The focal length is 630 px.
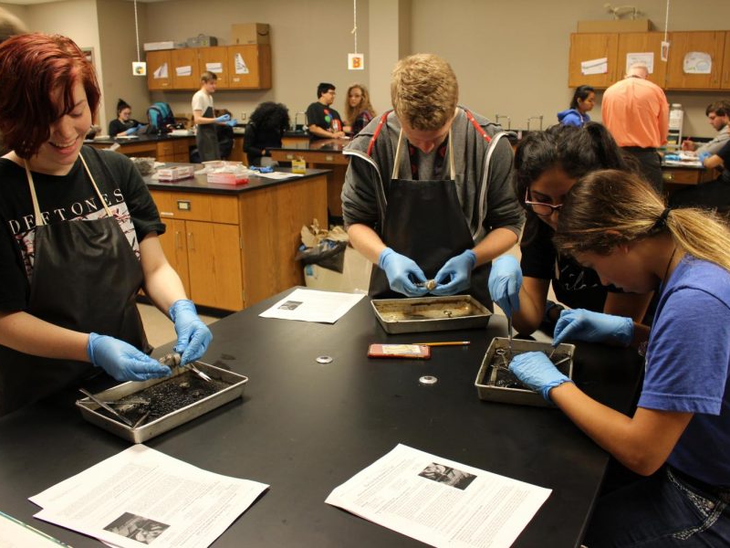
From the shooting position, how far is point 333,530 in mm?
929

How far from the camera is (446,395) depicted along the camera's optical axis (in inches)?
52.4

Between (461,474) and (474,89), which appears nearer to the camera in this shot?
(461,474)

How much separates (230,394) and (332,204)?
507 centimetres

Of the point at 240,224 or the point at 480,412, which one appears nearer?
the point at 480,412

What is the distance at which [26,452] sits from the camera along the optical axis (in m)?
1.14

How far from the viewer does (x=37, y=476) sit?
1.06 meters

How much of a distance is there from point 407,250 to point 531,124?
20.5ft

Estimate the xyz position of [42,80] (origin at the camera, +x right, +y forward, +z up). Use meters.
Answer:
(-0.65, 1.26, 0.39)

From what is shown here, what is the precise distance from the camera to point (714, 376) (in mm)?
1023

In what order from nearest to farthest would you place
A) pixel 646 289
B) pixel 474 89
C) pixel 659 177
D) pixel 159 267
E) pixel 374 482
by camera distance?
pixel 374 482
pixel 646 289
pixel 159 267
pixel 659 177
pixel 474 89

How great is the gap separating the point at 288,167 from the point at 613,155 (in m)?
4.42

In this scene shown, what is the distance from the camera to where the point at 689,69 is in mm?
6592

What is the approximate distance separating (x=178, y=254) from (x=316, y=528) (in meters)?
3.24

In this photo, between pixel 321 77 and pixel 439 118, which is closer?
pixel 439 118

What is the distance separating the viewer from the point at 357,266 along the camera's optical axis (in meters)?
4.01

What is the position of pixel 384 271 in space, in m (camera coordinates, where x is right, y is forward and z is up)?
(0.06, 1.97, 0.01)

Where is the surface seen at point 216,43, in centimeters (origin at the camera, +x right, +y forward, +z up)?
(-221, 937, 344)

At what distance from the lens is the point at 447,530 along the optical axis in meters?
0.93

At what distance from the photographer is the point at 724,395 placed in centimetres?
111

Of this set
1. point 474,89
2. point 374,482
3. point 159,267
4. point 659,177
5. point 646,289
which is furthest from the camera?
point 474,89

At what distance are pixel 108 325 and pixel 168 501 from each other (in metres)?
0.58

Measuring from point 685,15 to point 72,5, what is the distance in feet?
28.0
